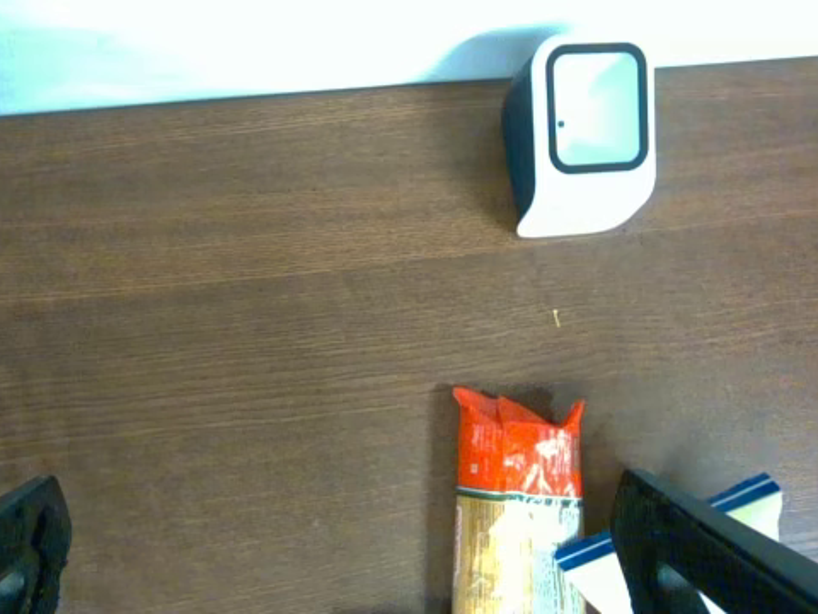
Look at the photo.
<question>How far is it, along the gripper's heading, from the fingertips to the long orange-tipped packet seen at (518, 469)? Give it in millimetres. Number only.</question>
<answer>203</answer>
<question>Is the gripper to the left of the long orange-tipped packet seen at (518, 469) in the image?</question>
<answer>yes</answer>
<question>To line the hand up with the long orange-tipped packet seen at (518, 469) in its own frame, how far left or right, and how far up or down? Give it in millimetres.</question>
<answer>112 right, then 177 down</answer>
